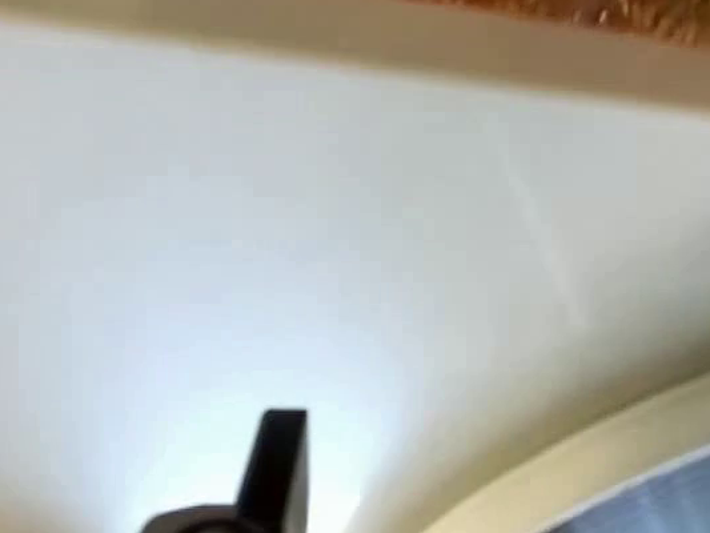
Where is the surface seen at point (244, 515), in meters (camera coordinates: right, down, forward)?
(-0.014, 0.032, 0.123)

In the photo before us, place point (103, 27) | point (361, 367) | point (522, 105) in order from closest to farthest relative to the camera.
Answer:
point (103, 27), point (522, 105), point (361, 367)

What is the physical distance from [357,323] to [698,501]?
0.669 ft

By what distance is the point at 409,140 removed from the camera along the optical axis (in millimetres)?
244

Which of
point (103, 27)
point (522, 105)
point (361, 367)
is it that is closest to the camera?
point (103, 27)

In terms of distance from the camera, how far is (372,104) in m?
0.233

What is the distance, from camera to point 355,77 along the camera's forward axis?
22.5 cm

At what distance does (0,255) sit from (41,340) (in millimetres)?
36

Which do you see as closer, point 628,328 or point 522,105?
point 522,105

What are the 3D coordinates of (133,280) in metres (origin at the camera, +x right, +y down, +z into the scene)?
(-0.058, 0.004, 0.260)

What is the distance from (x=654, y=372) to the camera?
13.80 inches

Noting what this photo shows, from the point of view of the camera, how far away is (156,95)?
217mm

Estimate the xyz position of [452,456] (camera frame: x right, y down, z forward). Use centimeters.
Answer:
(3.7, 7.2, 36.5)

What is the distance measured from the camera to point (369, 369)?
31.4 cm

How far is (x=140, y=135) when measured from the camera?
0.224 meters

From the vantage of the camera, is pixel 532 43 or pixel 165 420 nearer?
pixel 532 43

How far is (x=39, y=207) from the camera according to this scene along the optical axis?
0.771ft

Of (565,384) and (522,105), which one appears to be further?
(565,384)

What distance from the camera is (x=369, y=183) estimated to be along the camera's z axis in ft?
0.827

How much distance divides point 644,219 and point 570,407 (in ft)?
0.304

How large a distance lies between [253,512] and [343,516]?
272 millimetres

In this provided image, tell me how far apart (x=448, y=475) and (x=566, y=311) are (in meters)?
0.096

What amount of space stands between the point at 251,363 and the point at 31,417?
2.69 inches
